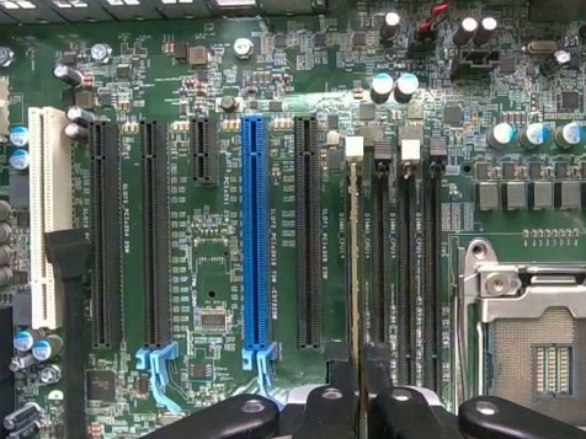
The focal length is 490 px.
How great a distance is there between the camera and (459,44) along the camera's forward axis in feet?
0.609

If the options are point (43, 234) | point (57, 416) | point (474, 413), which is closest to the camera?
point (474, 413)

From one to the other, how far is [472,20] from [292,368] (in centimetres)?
15.2

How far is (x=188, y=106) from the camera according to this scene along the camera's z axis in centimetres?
19.9

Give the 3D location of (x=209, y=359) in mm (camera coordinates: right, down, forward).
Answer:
(-34, 57, 200)

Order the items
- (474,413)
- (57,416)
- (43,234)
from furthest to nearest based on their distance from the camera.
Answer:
(57,416), (43,234), (474,413)

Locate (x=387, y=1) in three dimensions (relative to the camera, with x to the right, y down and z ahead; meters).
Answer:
(0.038, -0.087, 0.190)

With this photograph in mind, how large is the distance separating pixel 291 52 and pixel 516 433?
15.7cm

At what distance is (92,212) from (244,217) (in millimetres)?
61

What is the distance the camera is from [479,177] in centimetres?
18.7

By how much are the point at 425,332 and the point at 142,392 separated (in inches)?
4.63

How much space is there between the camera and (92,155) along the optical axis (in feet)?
0.640

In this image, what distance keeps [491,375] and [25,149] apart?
20.7 cm

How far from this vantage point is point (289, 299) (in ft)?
0.644

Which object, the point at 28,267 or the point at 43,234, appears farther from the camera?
the point at 28,267

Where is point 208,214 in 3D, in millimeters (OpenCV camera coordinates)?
(-34, -2, 199)

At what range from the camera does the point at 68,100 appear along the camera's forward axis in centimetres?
20.4

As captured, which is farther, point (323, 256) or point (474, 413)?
point (323, 256)

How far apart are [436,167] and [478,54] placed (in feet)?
0.150

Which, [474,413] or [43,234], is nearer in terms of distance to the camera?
[474,413]

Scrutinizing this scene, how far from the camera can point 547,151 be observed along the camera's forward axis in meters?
0.184

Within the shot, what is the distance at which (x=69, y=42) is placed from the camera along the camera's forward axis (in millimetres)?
204

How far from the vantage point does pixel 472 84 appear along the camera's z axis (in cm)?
18.7
